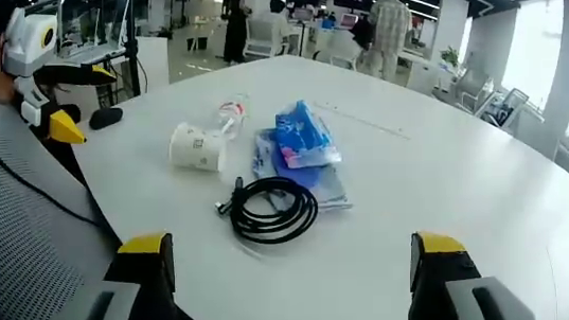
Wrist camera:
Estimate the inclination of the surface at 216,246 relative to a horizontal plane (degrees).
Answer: 0
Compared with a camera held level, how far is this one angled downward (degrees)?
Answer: 37
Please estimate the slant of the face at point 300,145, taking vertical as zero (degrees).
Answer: 68
